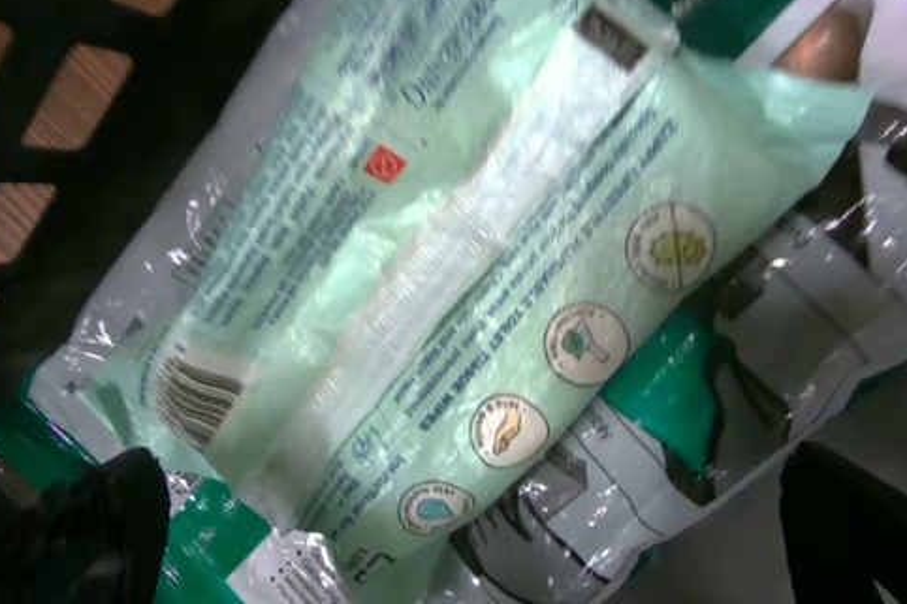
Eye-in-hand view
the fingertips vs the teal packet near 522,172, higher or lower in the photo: lower
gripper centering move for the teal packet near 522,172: right: 0.6 centimeters and up: 4.5 centimeters
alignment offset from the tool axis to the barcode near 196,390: left: 5.2 centimeters and up: 0.3 centimeters
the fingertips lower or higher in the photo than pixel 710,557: higher
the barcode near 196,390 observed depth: 11.0 centimeters
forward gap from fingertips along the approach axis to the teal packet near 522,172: 1.7 centimeters
